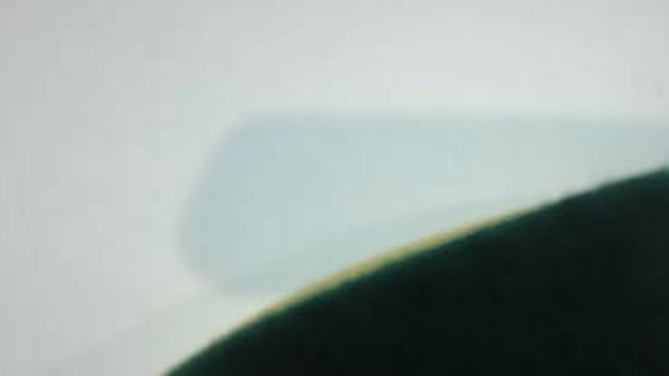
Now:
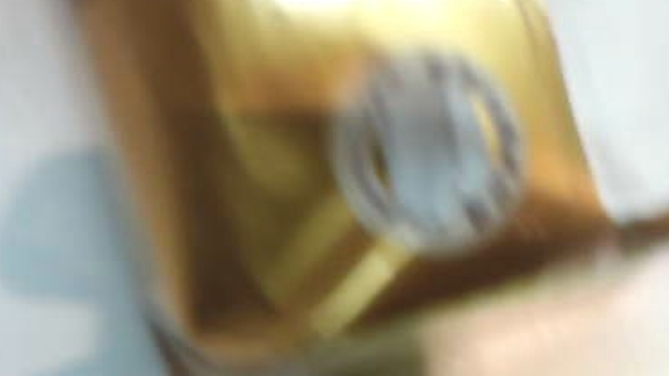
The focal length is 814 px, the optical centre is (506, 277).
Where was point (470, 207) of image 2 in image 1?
out of view
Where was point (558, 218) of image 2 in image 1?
out of view
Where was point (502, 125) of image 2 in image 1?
out of view
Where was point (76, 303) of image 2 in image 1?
out of view
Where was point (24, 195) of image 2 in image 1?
out of view
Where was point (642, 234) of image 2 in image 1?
out of view
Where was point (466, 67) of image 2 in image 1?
out of view
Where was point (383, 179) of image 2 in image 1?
out of view
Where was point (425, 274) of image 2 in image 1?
out of view
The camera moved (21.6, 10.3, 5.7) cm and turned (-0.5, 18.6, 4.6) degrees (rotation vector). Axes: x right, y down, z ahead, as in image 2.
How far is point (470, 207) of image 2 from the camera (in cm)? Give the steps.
In image 1: out of view, so can't triangulate
Estimated depth ~ 9.9 cm
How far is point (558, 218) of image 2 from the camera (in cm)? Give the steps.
In image 1: out of view, so can't triangulate
Estimated depth ~ 10.6 cm
